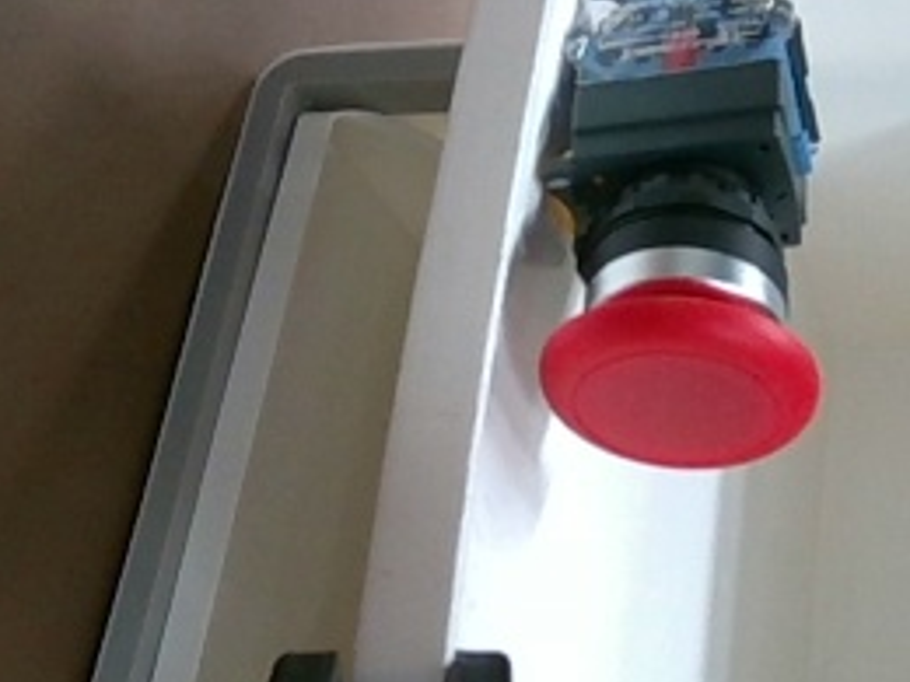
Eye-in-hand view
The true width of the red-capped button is 4.0 centimeters.
